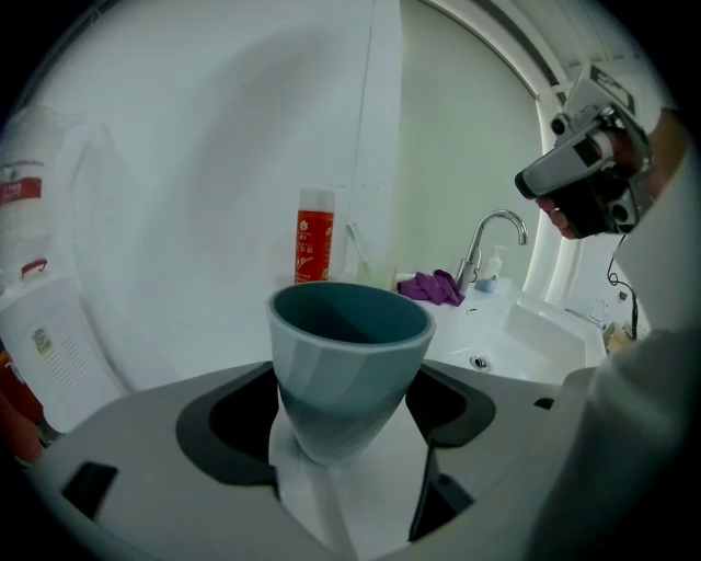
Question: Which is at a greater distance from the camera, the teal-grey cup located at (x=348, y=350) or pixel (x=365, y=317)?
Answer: Pixel (x=365, y=317).

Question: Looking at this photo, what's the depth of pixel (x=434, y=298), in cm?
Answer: 37.3 centimetres.

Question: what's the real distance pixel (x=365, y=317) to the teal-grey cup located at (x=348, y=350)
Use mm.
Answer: 66 millimetres.

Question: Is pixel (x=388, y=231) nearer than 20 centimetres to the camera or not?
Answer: No.

